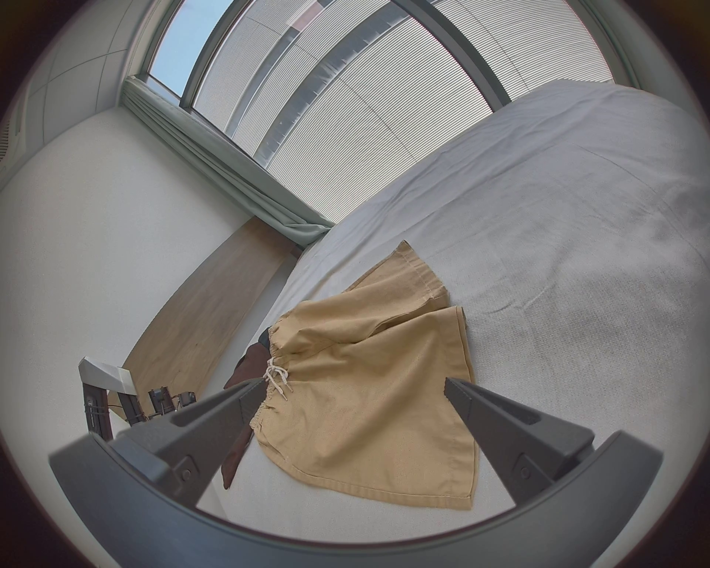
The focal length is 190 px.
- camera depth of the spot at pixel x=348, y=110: 83.6cm
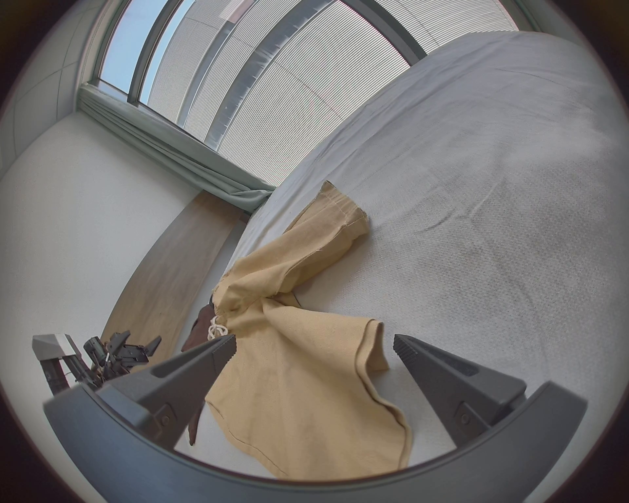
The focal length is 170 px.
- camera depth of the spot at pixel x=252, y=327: 26.6cm
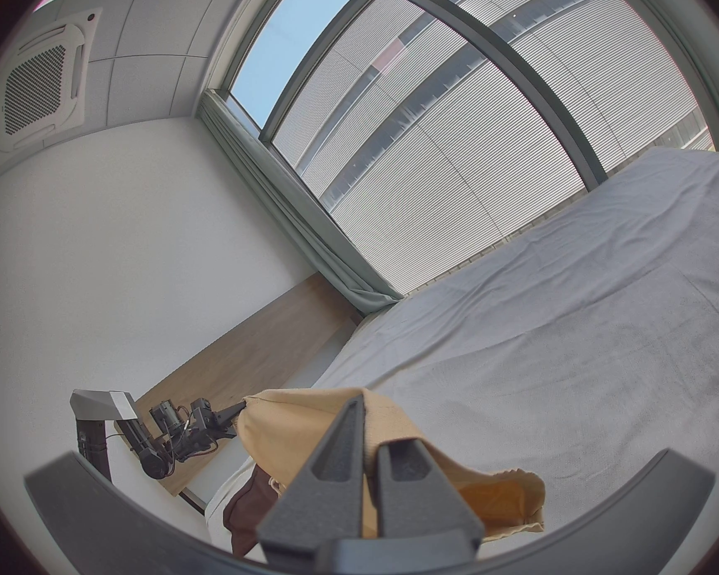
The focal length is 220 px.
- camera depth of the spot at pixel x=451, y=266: 117.7cm
